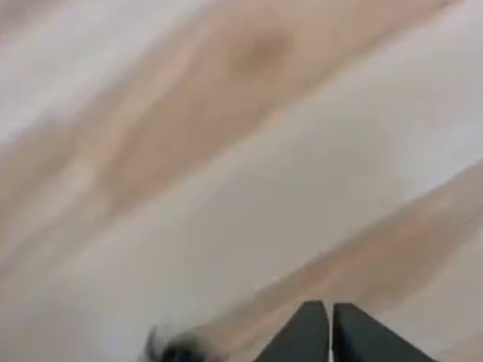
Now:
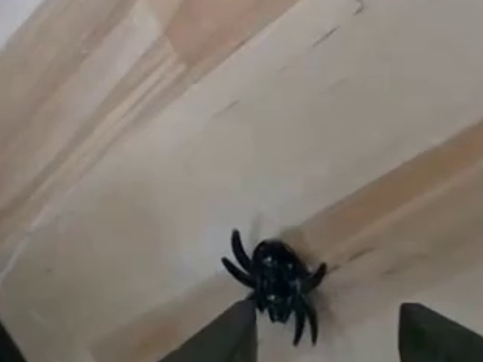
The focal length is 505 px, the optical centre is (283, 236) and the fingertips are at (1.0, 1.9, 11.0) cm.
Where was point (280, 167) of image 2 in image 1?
[185, 281]
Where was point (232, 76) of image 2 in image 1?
[148, 216]
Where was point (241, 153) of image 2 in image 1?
[154, 270]
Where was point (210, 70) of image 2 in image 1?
[131, 212]
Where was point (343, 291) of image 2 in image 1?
out of view
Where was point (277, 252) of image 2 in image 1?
[184, 346]
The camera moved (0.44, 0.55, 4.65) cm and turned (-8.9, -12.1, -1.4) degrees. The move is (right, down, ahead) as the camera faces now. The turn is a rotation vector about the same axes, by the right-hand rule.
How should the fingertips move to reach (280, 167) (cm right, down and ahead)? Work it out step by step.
Match in image 1: (185, 281)
Lens distortion: small
Corrected for the turn = (185, 281) rotated by (8.9, 12.1, 1.4) degrees = (293, 201)
Shift in y = 201 - 167 = 34 px
Pixels from centre = 201 - 236 = -35 px
Depth = (focal length · move down - pixels from centre · move ahead) / shift = (505 · 0.55 - (-35) · 4.65) / 34 = (277.75 - (-162.75)) / 34 = 440.5 / 34 = 13.0 cm
Right of the camera = (x - centre x) · depth / focal length = (280 - 283) · 13.0 / 505 = -0.1 cm
Down from the camera = (y - centre y) · depth / focal length = (167 - 236) · 13.0 / 505 = -1.8 cm
Offset = (right, down, depth) - fingertips = (-0.1, -1.8, 13.0) - (1.0, 1.9, 11.0) = (-1.1, -3.7, 2.0) cm
Between the fingers? no
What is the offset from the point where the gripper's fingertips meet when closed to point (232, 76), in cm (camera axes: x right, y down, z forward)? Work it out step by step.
Match in image 1: (148, 216)
Lens distortion: small
Corrected for the turn = (148, 216) rotated by (8.9, 12.1, 1.4) degrees = (258, 136)
Shift in y = 136 - 76 = 60 px
Pixels from centre = 136 - 236 = -100 px
Depth = (focal length · move down - pixels from centre · move ahead) / shift = (505 · 0.55 - (-100) · 4.65) / 60 = (277.75 - (-465)) / 60 = 742.75 / 60 = 12.4 cm
Right of the camera = (x - centre x) · depth / focal length = (232 - 283) · 12.4 / 505 = -1.3 cm
Down from the camera = (y - centre y) · depth / focal length = (76 - 236) · 12.4 / 505 = -3.9 cm
Offset = (right, down, depth) - fingertips = (-1.3, -3.9, 12.4) - (1.0, 1.9, 11.0) = (-2.3, -5.8, 1.4) cm
Between the fingers? no
